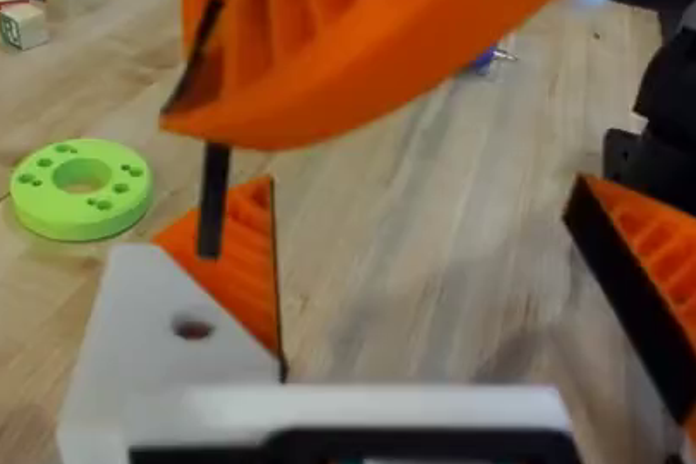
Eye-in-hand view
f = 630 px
To grasp the green disc, what opening width is needed, in cm? Roughly is fine. Don't use digits. nine centimetres
Depth estimate for the green disc, please. I need it in cm. Roughly is fine. Don't use digits. forty-three centimetres
